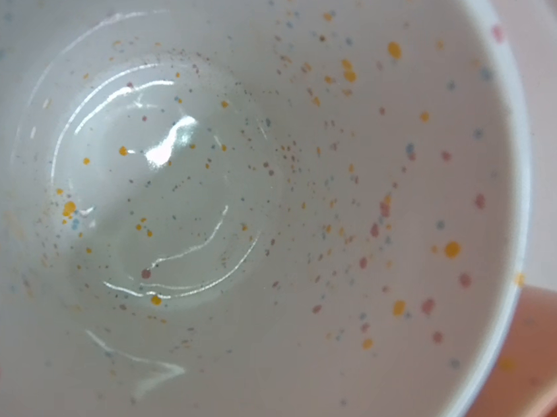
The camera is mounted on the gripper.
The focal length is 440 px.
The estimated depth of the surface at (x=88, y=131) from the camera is 4 inches.
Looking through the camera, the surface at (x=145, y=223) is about 5 inches away.
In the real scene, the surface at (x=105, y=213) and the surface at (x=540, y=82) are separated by 7 inches, point to point.
